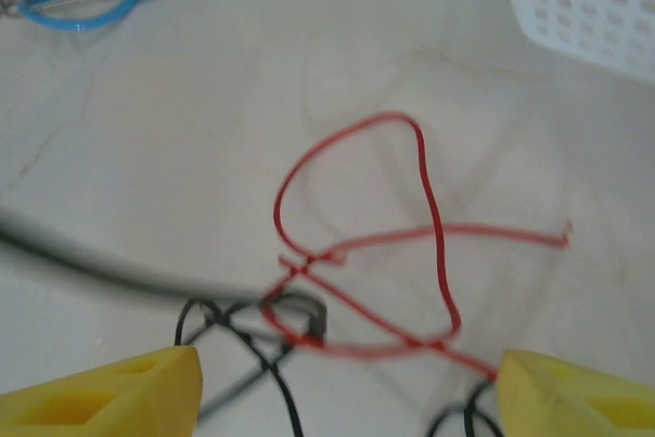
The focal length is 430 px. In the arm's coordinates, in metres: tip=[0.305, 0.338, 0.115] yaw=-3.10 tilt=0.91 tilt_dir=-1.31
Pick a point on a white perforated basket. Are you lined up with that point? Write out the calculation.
White perforated basket: at (618, 13)
Spot straight below the gripper: (412, 385)
Offset right in the picture ≈ 0.092 m
Offset up in the picture ≈ 0.126 m
Picture right, in the arm's axes = (cos(yaw), sin(yaw)) = (cos(-3.10), sin(-3.10)) = (-0.999, -0.042)
Picture up, in the arm's axes = (-sin(yaw), cos(yaw)) = (0.042, -0.999)
Move = offset right × picture right + offset up × picture up = 0.092 × (-0.999, -0.042) + 0.126 × (0.042, -0.999) = (-0.087, -0.130) m
Goal = tip + move = (0.305, 0.338) + (-0.087, -0.130) = (0.218, 0.208) m
Length of the move = √((-0.087)² + (-0.130)²) = 0.156 m
Lined up (within 0.02 m)? 0.156 ≥ 0.02, so no
